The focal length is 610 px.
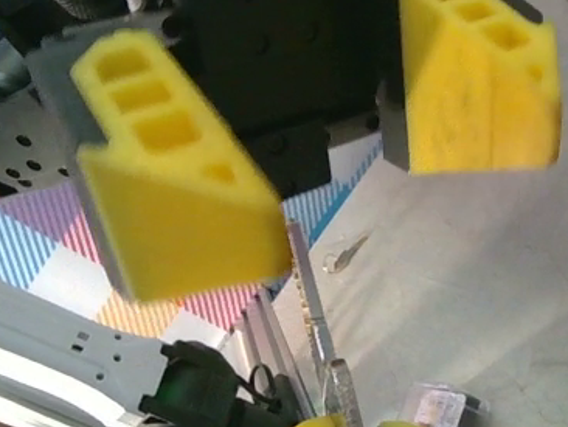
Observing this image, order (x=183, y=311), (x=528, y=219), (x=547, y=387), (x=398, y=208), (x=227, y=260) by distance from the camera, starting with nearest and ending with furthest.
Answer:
1. (x=227, y=260)
2. (x=547, y=387)
3. (x=528, y=219)
4. (x=398, y=208)
5. (x=183, y=311)

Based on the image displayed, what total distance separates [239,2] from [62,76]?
5.6cm

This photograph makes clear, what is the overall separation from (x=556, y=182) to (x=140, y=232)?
0.41 m

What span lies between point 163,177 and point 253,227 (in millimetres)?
17

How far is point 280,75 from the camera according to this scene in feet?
0.58

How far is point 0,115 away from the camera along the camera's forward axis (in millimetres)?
255

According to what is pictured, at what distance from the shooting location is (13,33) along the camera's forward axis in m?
0.24

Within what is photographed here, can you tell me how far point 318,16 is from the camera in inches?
6.87

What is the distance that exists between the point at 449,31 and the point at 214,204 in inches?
3.19

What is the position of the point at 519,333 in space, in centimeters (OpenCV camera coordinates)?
(15.8, 8.0, 39.3)

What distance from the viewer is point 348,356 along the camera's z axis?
22.04 inches

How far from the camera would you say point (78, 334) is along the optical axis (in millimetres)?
475

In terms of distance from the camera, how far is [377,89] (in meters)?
0.19

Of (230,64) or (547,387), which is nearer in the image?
(230,64)

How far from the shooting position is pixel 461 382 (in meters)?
0.41

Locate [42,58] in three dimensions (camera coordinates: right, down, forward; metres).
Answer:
(-0.050, -0.033, 0.135)

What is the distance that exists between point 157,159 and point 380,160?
651 millimetres

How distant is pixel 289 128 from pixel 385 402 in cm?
34.9

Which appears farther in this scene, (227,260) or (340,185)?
(340,185)

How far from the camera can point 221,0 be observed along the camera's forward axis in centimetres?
16.2

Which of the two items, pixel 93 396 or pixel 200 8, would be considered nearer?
pixel 200 8

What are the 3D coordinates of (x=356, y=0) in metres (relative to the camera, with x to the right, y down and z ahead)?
(0.021, -0.062, 0.177)

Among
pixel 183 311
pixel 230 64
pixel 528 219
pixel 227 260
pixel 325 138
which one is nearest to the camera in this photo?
pixel 227 260
